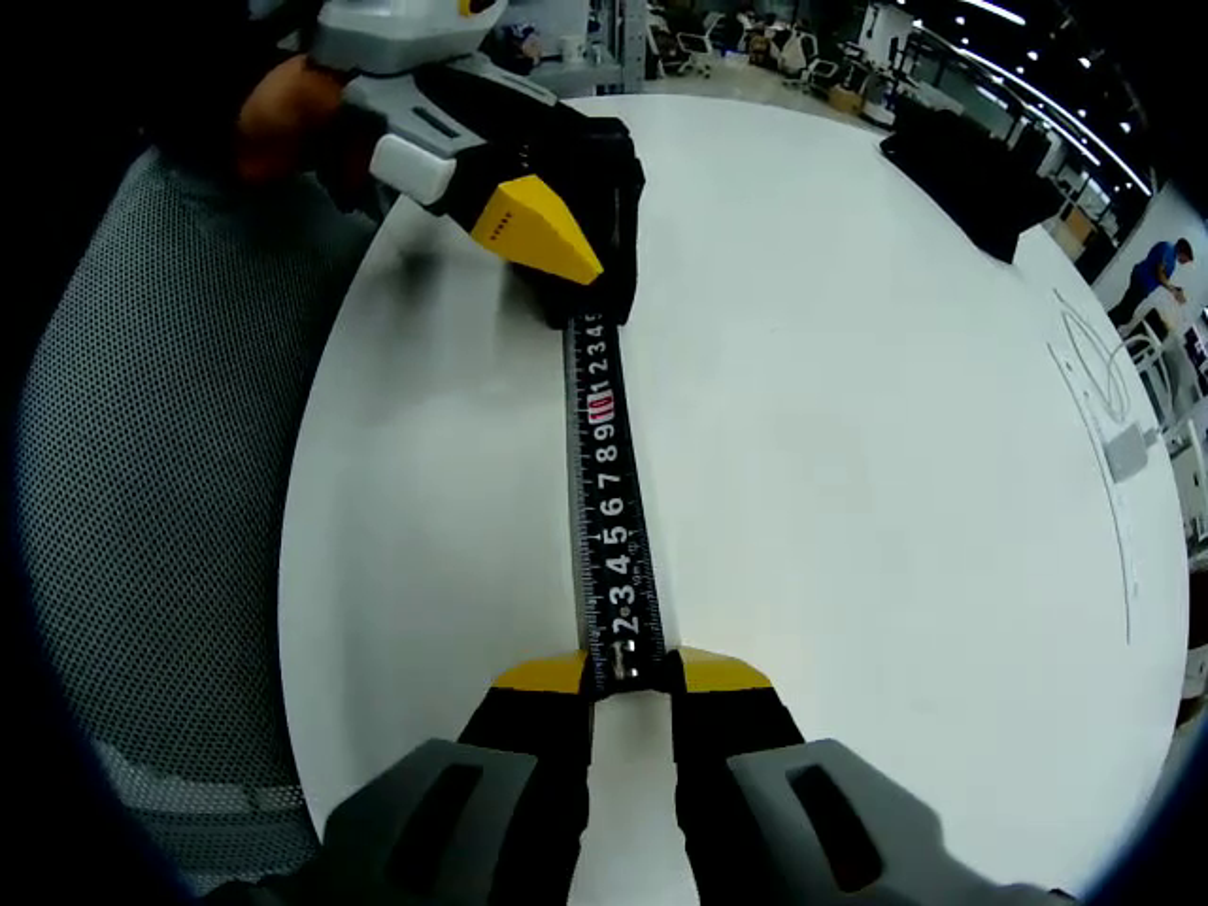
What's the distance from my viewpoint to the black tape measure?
Depth: 5 inches.
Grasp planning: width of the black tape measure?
That'd be about 1 inch.
